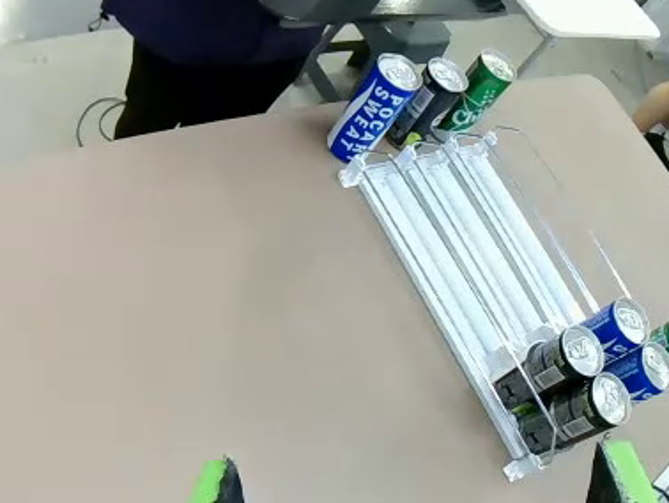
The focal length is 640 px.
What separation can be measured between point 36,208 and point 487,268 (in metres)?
0.491

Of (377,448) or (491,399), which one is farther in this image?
(491,399)

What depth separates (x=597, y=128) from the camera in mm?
1026

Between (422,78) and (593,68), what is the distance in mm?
3009

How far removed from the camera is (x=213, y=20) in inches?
32.75

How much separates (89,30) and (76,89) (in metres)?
0.256

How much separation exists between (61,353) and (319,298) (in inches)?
9.88

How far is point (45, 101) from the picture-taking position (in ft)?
5.417

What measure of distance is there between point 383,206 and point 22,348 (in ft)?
1.331

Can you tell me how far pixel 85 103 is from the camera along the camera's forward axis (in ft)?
5.598

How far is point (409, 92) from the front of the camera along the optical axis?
0.643 m

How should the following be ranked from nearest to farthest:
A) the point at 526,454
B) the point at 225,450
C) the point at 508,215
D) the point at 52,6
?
the point at 225,450 → the point at 526,454 → the point at 508,215 → the point at 52,6

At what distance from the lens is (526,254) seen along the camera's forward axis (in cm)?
77.1

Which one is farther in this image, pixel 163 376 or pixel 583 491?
pixel 583 491

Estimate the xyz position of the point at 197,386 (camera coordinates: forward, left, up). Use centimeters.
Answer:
(52.9, 11.7, -11.4)

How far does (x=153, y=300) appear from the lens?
0.550 metres

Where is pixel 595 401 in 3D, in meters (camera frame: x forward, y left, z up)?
(0.538, -0.236, -0.135)

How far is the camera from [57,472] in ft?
1.462

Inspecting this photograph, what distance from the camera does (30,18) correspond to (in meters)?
1.770

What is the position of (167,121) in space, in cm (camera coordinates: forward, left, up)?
(109.3, 29.6, 23.0)

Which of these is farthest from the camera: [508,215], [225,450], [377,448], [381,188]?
[508,215]

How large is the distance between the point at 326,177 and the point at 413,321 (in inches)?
7.23

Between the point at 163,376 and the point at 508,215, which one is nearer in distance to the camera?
the point at 163,376
